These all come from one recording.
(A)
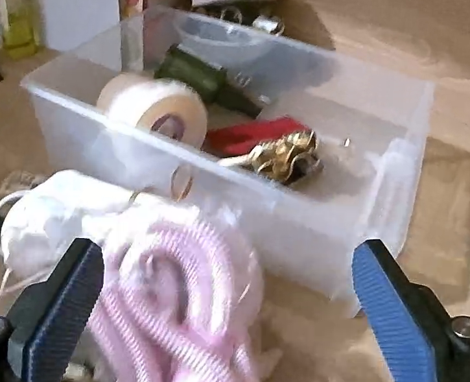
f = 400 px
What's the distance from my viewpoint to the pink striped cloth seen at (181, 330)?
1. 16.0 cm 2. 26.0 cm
1
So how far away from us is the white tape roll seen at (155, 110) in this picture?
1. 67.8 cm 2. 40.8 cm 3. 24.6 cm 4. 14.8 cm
3
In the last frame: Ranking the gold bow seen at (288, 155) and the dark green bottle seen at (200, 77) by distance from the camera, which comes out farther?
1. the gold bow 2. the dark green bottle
2
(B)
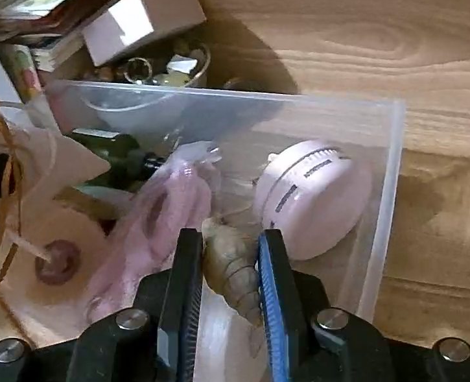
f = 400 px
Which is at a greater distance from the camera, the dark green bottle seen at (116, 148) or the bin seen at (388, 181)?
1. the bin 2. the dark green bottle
2
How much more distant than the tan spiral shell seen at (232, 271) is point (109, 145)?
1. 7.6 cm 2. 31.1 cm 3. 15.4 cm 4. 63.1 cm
3
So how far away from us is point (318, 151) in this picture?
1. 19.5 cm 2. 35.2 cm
1
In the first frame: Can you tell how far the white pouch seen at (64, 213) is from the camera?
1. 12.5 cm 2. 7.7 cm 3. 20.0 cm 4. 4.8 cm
3
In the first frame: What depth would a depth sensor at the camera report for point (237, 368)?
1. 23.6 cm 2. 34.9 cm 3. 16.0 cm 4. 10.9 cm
3
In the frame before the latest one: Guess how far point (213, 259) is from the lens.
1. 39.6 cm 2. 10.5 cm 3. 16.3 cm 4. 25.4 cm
3
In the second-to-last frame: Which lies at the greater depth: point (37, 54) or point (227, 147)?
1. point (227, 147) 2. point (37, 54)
2
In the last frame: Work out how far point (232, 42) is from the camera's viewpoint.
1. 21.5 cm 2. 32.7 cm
2
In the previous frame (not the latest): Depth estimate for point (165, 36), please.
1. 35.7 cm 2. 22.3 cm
1
